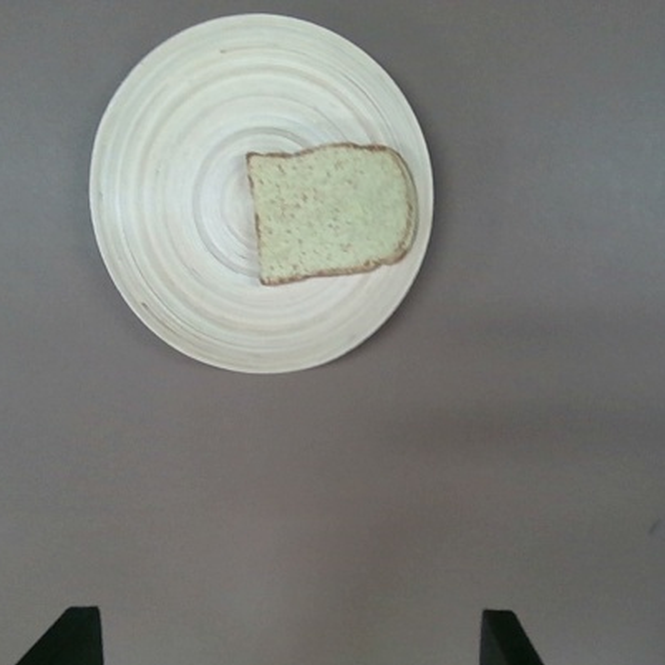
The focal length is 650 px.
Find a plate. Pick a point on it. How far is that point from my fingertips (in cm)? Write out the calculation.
Where the fingertips would meet: pixel (291, 648), depth ≈ 16.4 cm
Plate: pixel (239, 83), depth ≈ 55.3 cm
Forward = object depth − fingertip depth = 55.3 − 16.4 = 38.9 cm
Right of the fingertips ≈ -7.0 cm
Down from the fingertips ≈ -34.1 cm
Total distance = √(forward² + right² + down²) = √(38.9² + (-7.0)² + (-34.1)²) = 52.2 cm
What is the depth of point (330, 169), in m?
0.553
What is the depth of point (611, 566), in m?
0.690
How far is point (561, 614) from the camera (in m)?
0.704
